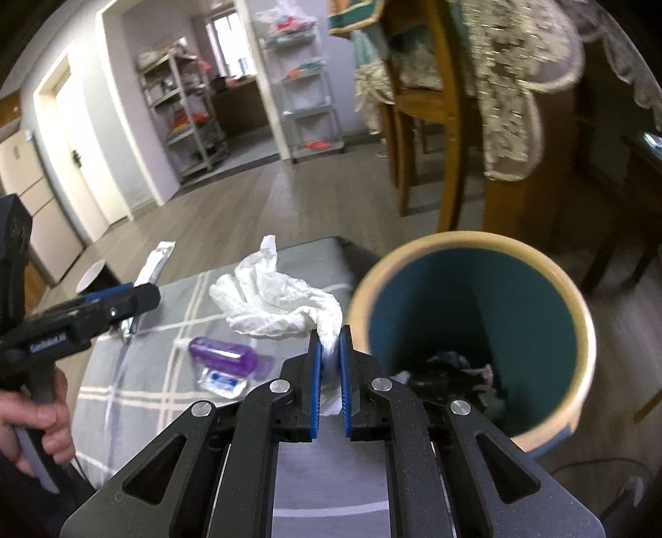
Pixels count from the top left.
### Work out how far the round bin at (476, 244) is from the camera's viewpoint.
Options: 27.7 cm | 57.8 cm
27.7 cm

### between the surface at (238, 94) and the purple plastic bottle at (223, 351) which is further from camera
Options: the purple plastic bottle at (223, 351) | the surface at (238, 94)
the surface at (238, 94)

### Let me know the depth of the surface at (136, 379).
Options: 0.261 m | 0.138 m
0.261 m

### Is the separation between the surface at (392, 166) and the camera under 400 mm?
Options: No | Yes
No

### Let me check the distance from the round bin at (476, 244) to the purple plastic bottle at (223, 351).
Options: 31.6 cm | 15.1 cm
31.6 cm

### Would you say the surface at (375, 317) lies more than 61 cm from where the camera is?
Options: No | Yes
No

